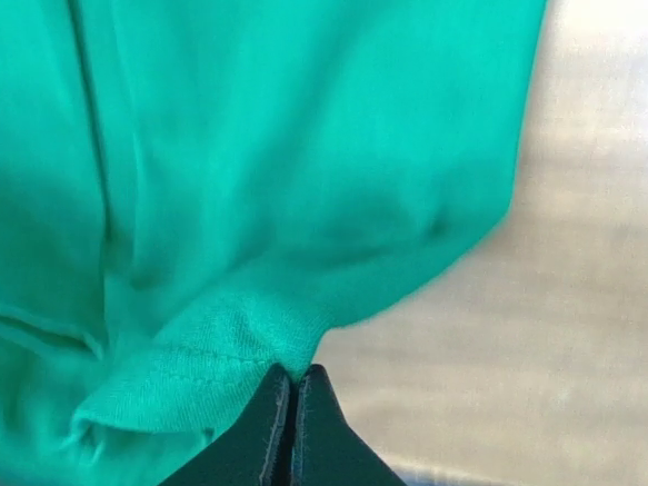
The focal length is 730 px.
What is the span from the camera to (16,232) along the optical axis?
8.22 inches

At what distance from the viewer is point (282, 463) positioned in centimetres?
9.5

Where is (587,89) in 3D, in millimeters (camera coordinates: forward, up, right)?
(186, 39, 67)

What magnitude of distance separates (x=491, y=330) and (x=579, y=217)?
4.3 centimetres

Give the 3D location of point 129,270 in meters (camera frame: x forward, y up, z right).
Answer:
(0.219, -0.009, -0.059)

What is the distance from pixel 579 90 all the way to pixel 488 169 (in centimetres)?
3.0

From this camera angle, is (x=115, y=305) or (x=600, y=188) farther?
(x=115, y=305)

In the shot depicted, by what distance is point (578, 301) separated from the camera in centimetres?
20.6

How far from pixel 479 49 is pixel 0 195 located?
0.142 metres

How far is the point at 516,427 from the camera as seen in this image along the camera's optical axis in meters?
0.227

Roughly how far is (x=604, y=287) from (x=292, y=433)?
128 millimetres

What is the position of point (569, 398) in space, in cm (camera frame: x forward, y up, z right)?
(21.8, -4.8, 7.5)

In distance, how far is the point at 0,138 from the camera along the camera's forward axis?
218 mm

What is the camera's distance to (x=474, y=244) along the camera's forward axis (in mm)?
200

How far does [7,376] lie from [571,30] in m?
0.180

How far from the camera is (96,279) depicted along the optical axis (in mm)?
217

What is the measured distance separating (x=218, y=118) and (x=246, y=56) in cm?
1.9

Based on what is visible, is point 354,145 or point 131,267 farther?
point 131,267

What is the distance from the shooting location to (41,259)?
20.9 cm

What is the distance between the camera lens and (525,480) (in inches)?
9.18

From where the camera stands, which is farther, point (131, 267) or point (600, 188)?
point (131, 267)
